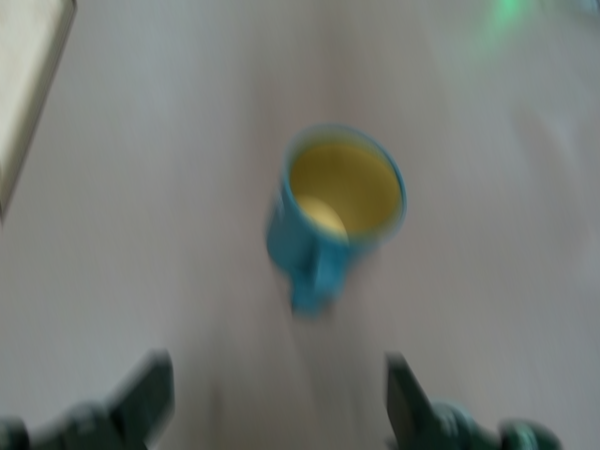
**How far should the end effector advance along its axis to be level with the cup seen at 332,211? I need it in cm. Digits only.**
15.8

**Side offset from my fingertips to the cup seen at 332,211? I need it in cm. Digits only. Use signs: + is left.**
-3.5

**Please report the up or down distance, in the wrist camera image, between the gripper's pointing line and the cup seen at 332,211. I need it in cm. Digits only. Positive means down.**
-6.4

